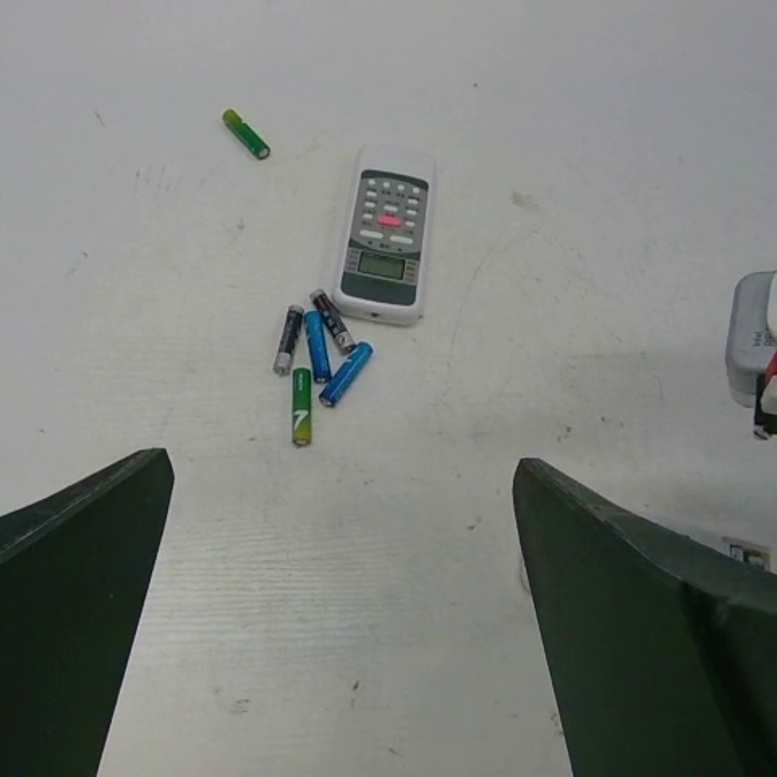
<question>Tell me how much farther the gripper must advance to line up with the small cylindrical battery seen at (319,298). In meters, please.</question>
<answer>0.199</answer>
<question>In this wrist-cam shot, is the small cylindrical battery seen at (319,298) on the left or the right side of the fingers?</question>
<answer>left</answer>
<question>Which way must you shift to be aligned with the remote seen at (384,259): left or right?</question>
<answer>right</answer>
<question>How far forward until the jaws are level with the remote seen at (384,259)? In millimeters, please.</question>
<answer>223</answer>
